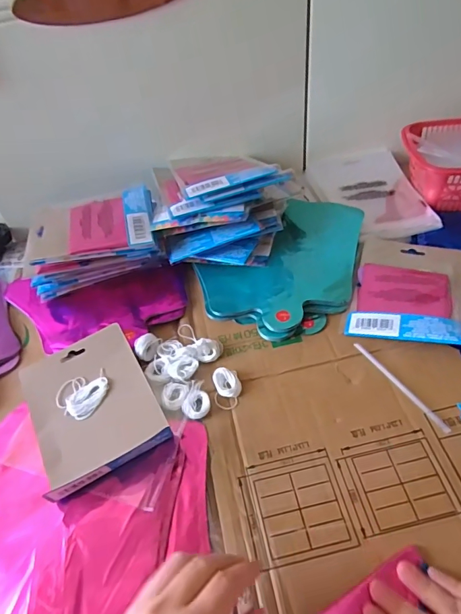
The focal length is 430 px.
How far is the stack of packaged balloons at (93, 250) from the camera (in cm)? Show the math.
Edges: (25, 261), (152, 228)
True span ≈ 16.7 cm
Span in the image = √((152 - 25)² + (261 - 228)²) = 131 px
Distance = focal length × true span / span in the image = 430 × 16.7 / 131 = 54.8 cm
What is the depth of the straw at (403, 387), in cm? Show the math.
Edges: (353, 343), (449, 432)
True span ≈ 12.5 cm
Span in the image = √((449 - 353)² + (432 - 343)²) = 131 px
Distance = focal length × true span / span in the image = 430 × 12.5 / 131 = 41.0 cm
